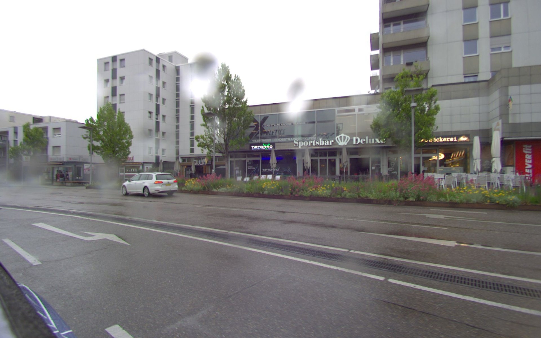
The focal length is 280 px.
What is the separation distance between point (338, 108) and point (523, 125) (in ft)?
42.2

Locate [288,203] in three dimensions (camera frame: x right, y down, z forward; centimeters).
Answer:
(99, 152, 1236)

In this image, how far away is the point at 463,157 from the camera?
23362 millimetres

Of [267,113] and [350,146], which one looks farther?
[267,113]

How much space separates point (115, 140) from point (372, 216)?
29.6 meters

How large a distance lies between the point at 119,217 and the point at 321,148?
18947 mm

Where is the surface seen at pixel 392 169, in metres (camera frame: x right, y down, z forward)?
(10.93, 0.14, 24.26)

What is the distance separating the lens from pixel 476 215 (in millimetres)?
8560

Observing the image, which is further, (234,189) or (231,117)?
(231,117)

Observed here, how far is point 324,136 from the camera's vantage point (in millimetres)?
26255

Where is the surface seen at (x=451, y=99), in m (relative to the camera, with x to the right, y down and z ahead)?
(14.34, -5.21, 21.81)

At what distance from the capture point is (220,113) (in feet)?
81.2

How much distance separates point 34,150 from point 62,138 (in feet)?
17.2

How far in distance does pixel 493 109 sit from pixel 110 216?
2463 centimetres

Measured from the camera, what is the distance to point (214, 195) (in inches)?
669

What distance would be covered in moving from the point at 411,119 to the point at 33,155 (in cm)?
4513

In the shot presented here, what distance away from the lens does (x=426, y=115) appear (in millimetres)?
19215

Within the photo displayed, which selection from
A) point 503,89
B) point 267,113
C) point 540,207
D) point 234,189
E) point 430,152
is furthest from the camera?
point 267,113

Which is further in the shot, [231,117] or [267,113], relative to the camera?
[267,113]

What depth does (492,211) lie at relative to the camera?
921cm

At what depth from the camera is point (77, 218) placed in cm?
896

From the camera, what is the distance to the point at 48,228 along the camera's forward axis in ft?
25.1

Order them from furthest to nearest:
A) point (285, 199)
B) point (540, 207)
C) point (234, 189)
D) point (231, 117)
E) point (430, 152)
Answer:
1. point (231, 117)
2. point (430, 152)
3. point (234, 189)
4. point (285, 199)
5. point (540, 207)
